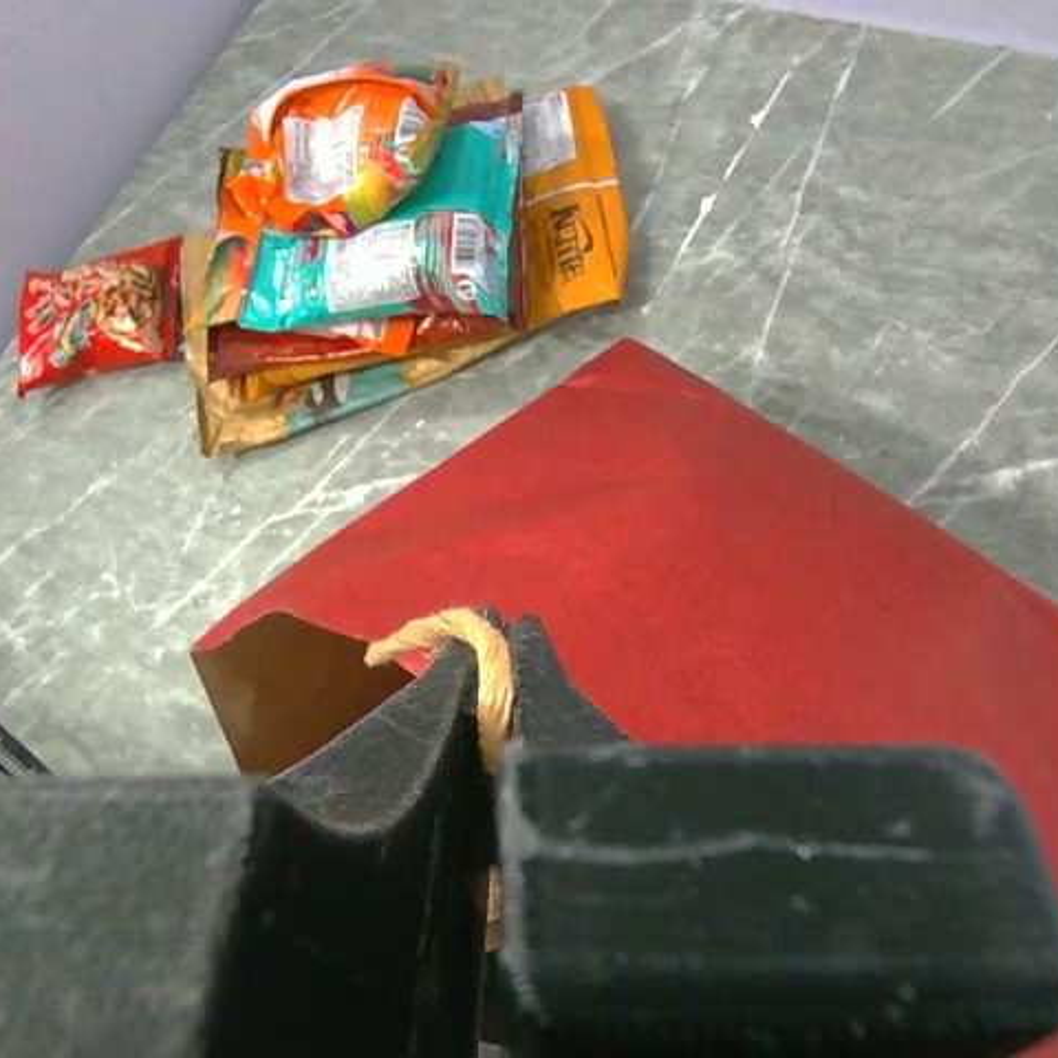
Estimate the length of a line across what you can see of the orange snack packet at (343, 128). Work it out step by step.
True size ≈ 9.6 cm
Edges: (336, 235), (347, 68)
Apparent size = √((347 - 336)² + (235 - 68)²) = 167 px
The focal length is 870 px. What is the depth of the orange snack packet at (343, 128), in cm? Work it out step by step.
Distance from the camera = focal length × true size / apparent size = 870 × 9.6 / 167 = 50.0 cm
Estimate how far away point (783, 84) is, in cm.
57.8
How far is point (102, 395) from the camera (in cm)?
67.5
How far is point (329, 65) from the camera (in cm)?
72.6
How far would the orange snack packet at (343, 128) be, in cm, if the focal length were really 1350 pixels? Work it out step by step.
Distance from the camera = focal length × true size / apparent size = 1350 × 9.6 / 167 = 77.6 cm
